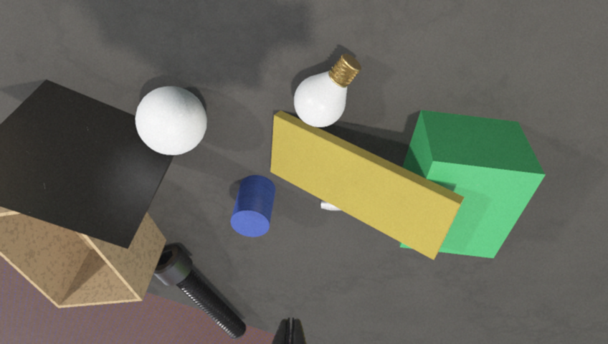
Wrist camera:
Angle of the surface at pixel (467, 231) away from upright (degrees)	90
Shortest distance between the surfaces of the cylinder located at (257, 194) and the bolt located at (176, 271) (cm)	8
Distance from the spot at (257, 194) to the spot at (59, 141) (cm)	13
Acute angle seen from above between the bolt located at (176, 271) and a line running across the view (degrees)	66
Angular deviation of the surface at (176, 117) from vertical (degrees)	42
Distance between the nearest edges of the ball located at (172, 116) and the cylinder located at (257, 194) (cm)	5
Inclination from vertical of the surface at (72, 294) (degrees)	0
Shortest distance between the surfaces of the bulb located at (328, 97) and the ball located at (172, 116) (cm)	6
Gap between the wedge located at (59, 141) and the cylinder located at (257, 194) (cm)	5
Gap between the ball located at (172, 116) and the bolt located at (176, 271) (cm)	13
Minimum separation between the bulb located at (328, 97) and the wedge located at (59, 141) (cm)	9
